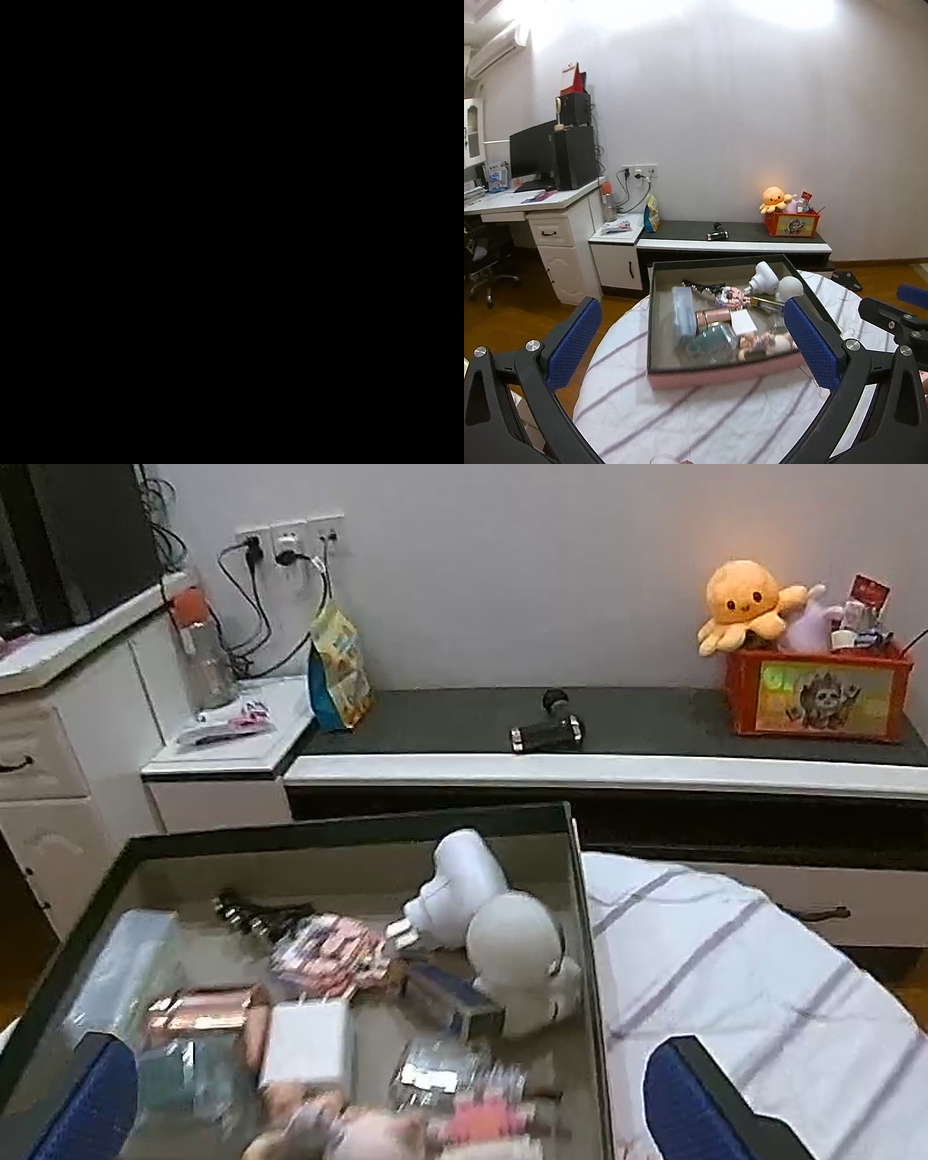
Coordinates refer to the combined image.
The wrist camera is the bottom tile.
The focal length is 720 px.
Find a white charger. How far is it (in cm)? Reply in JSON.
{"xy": [304, 1040], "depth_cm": 32.0}
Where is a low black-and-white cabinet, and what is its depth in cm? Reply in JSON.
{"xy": [623, 756], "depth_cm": 110.0}
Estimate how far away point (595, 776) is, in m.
1.065
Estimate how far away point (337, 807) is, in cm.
124.2
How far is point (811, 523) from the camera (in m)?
1.024
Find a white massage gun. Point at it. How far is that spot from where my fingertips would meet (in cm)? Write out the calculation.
Where the fingertips would meet: pixel (392, 1052), depth ≈ 12.9 cm
White massage gun: pixel (459, 890), depth ≈ 35.4 cm
Forward = object depth - fingertip depth = 35.4 - 12.9 = 22.5 cm
Right of the fingertips ≈ 3.5 cm
Down from the fingertips ≈ -1.9 cm
Distance = √(forward² + right² + down²) = √(22.5² + 3.5² + (-1.9)²) = 22.8 cm
